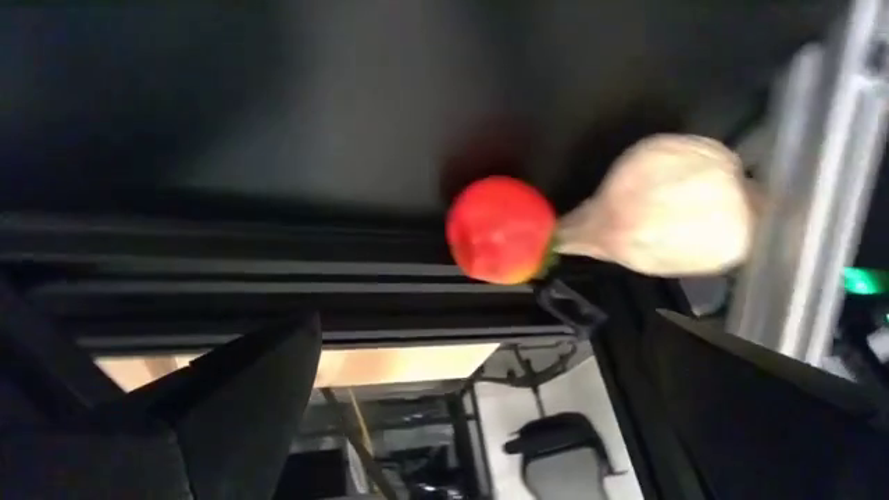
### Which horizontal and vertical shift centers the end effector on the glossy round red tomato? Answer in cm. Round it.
1 cm right; 2 cm up.

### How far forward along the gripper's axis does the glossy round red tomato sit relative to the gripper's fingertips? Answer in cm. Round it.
About 3 cm.

